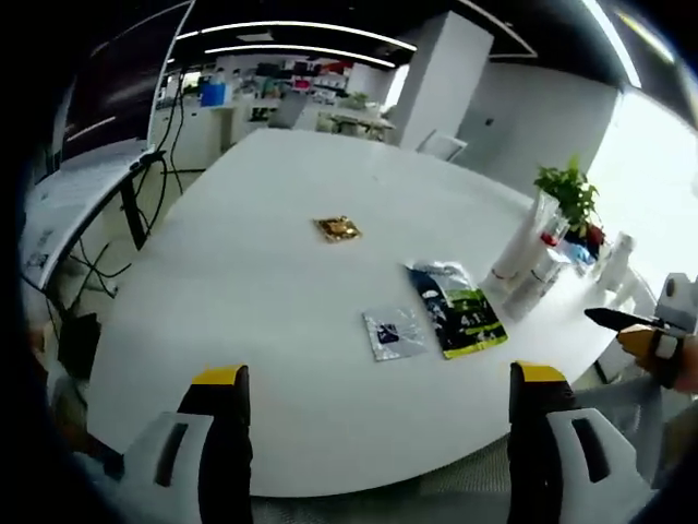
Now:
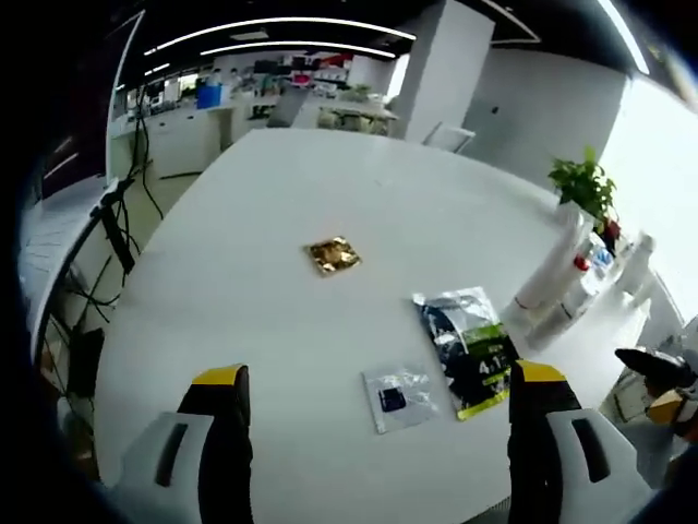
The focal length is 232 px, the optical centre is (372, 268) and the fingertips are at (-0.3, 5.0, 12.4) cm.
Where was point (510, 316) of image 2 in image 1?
[488, 285]
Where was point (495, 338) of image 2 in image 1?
[475, 300]
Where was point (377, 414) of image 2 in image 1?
[375, 344]
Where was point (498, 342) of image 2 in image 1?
[478, 303]
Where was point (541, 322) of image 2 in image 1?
[515, 288]
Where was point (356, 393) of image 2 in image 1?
[356, 328]
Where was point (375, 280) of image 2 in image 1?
[373, 249]
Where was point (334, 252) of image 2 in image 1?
[338, 226]
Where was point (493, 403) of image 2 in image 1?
[475, 349]
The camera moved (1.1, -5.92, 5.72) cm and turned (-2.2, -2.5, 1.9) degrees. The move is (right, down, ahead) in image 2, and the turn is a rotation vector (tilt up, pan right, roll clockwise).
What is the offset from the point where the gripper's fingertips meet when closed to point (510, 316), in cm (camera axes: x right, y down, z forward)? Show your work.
Match in image 1: (488, 285)
Lens distortion: too large to triangulate
Estimated depth ~ 28.7 cm
Right of the camera ~ 20.0 cm
Down from the camera ~ 6.9 cm
From the fingertips = (right, down, depth) - fingertips = (20.0, 6.9, 28.7) - (-0.3, 5.0, 12.4) = (20.3, 1.9, 16.3) cm
If I closed now, would that point be between the fingertips? no
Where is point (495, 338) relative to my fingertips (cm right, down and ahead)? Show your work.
Match in image 1: (475, 300)
Lens distortion: too large to triangulate
Estimated depth ~ 25.6 cm
Right of the camera ~ 15.7 cm
Down from the camera ~ 9.0 cm
From the fingertips = (right, down, depth) - fingertips = (15.7, 9.0, 25.6) - (-0.3, 5.0, 12.4) = (16.0, 4.0, 13.2) cm
If I closed now, would that point be between the fingertips? no
